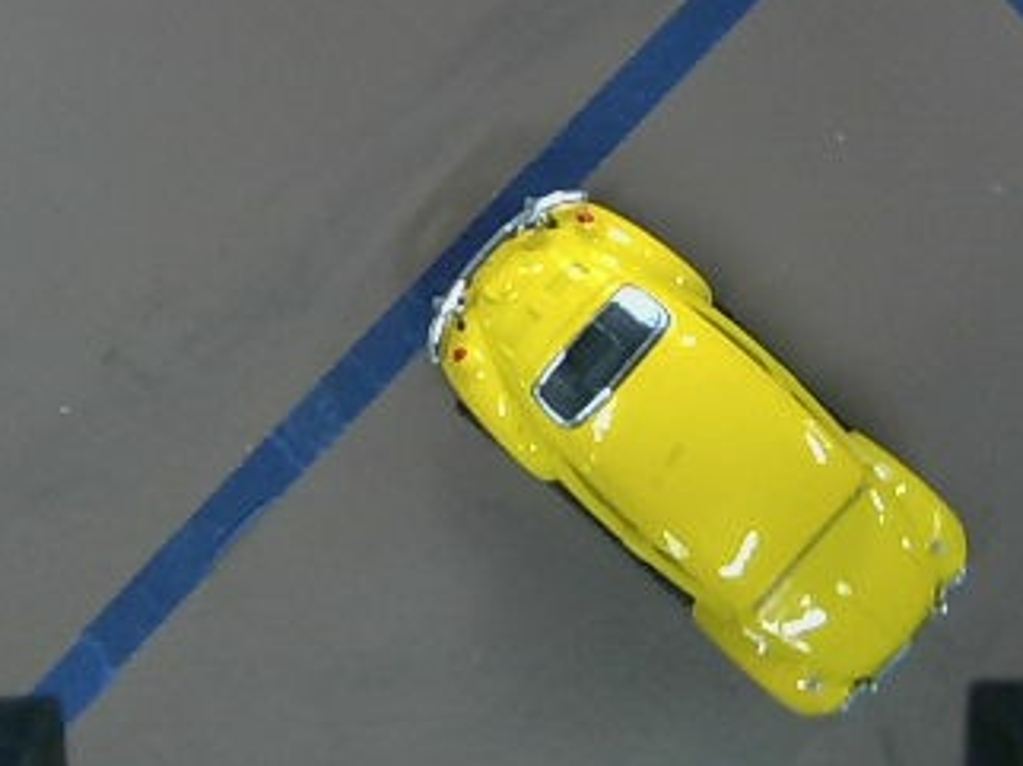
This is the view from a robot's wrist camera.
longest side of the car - 10 cm
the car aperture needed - 4 cm
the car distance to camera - 25 cm
